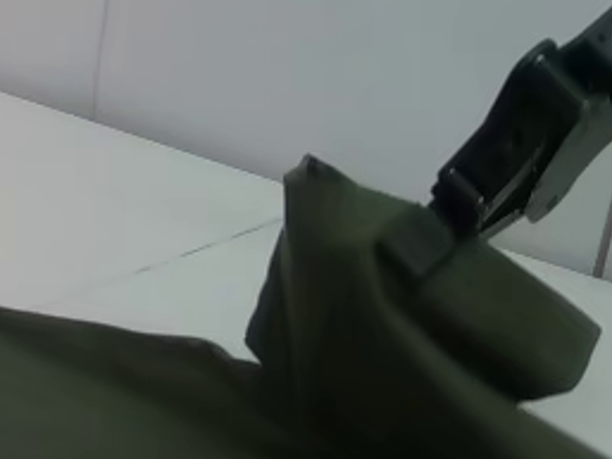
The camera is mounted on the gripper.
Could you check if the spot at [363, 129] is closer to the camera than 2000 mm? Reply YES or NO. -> YES
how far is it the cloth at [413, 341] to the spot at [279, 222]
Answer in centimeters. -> 36.4 cm
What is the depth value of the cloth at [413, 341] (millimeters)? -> 508 mm
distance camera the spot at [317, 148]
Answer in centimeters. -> 94.4 cm
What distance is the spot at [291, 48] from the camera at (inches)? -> 36.9 in
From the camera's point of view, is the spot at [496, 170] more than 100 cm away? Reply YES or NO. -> NO
